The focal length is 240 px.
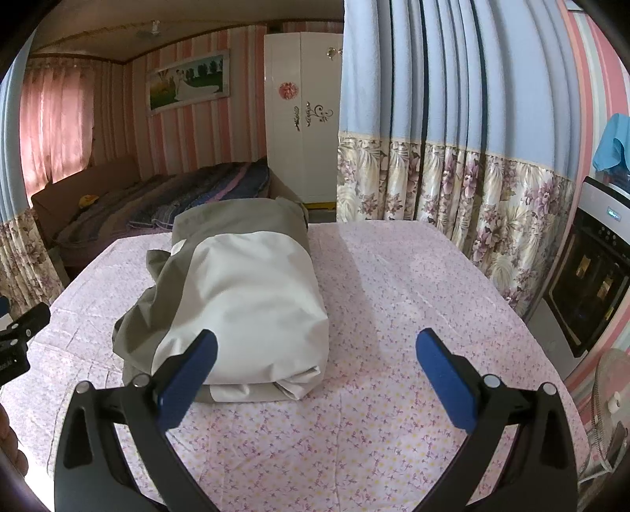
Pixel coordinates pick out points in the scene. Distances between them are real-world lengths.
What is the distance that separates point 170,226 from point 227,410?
57.98 inches

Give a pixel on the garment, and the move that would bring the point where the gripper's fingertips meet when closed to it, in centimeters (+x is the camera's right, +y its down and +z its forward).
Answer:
(243, 291), offset (-7.9, -0.1, 12.4)

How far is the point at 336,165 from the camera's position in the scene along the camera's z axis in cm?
263.7

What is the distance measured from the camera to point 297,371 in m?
0.192

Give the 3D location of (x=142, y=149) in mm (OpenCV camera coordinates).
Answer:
(-2664, -1662, 2727)

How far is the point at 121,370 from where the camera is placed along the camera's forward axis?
9.24 inches

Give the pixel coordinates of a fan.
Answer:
(610, 410)

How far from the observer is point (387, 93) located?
498mm

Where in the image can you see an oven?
(595, 271)

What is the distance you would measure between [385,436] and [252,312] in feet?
0.624

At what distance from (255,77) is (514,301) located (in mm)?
3465

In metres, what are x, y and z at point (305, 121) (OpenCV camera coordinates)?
(-0.117, -1.506, 2.356)

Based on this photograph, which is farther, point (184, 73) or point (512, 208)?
point (184, 73)

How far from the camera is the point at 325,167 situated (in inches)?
104.31

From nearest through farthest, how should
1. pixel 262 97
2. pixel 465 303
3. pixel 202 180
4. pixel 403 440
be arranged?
1. pixel 403 440
2. pixel 465 303
3. pixel 202 180
4. pixel 262 97

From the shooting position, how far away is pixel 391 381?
248 millimetres

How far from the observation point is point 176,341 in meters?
0.203

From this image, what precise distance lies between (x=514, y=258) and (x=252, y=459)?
2.975ft

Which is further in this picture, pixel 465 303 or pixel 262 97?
pixel 262 97

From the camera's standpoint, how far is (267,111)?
227.8 centimetres
